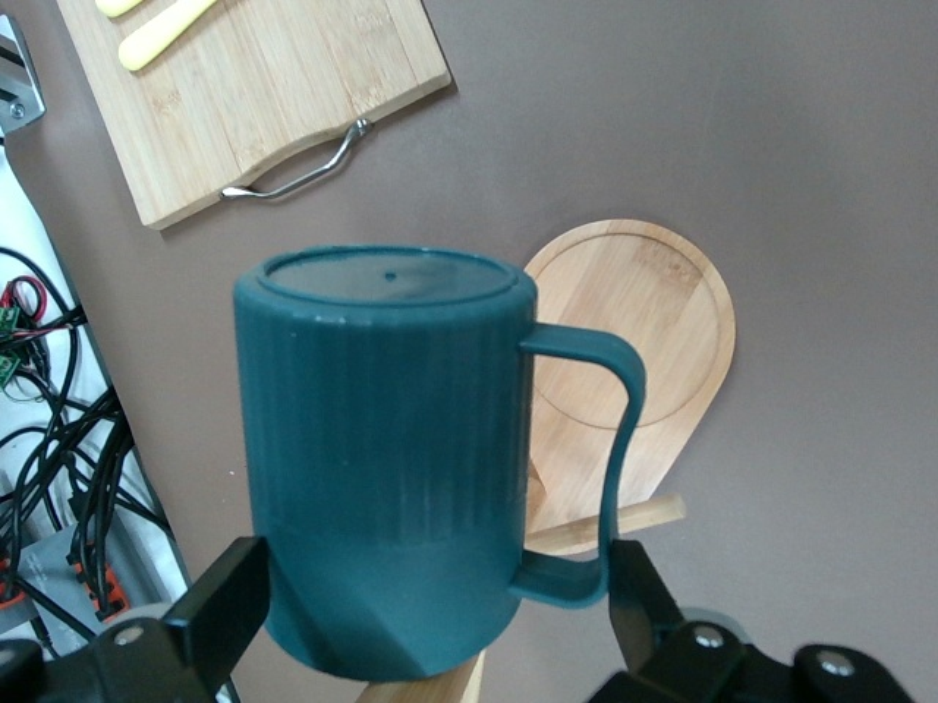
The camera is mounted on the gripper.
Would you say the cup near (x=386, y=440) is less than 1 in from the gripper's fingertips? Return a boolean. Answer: false
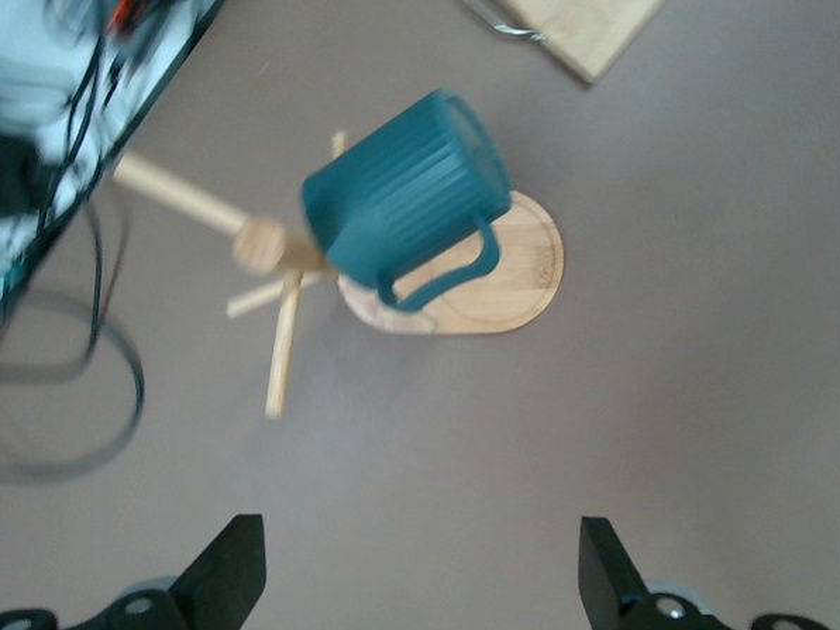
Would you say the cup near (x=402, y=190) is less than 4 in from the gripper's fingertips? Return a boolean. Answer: false
